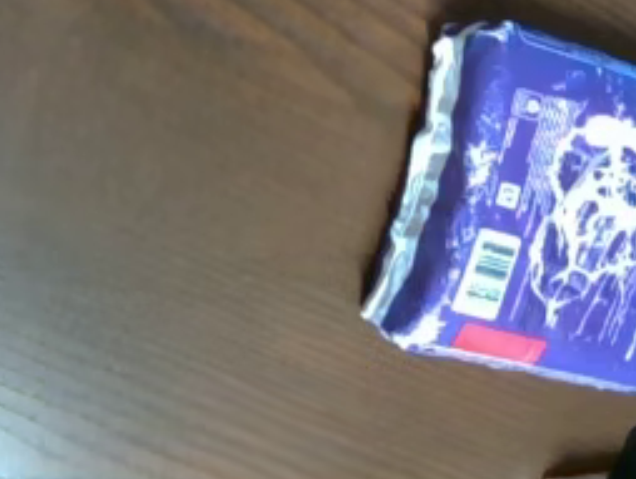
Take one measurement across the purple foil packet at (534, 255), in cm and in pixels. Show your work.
Actual size ≈ 12.4 cm
Edges: (498, 366), (600, 57)
Apparent size = √((600 - 498)² + (366 - 57)²) = 325 px
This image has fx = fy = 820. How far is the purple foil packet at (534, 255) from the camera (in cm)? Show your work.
Depth = focal length × actual size / apparent size = 820 × 12.4 / 325 = 31.3 cm
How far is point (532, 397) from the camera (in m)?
0.382
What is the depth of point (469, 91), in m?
0.307
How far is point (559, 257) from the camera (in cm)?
30.6
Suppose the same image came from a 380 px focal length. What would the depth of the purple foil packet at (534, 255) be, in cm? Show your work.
Depth = focal length × actual size / apparent size = 380 × 12.4 / 325 = 14.5 cm
